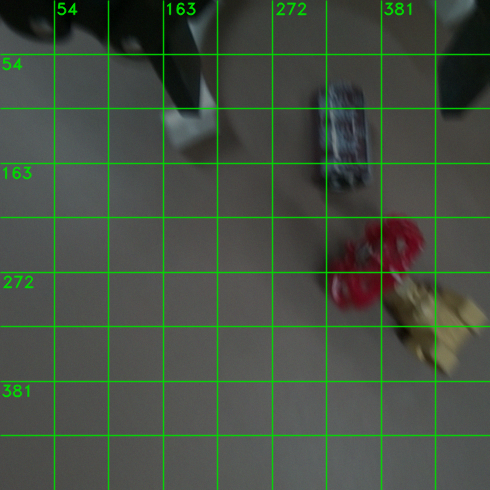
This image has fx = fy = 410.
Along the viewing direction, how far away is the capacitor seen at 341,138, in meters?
about 0.197 metres
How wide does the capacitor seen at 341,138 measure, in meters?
about 0.028 metres
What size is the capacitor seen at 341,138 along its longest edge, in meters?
about 0.052 metres
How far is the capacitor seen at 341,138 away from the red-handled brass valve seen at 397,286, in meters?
about 0.075 metres
